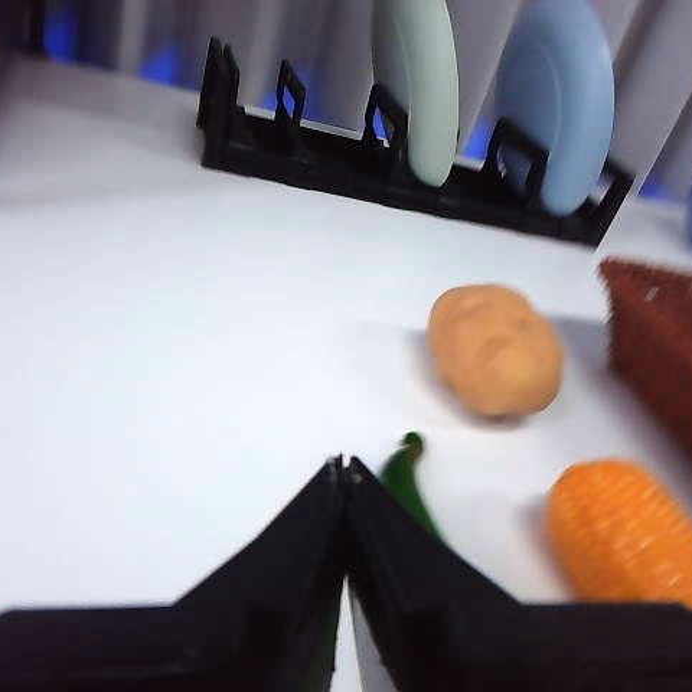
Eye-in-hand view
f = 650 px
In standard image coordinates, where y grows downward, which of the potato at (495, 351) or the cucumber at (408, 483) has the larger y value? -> The cucumber
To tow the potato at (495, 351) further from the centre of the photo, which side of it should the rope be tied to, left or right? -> Right
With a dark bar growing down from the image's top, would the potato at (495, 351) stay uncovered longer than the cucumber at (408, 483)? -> No
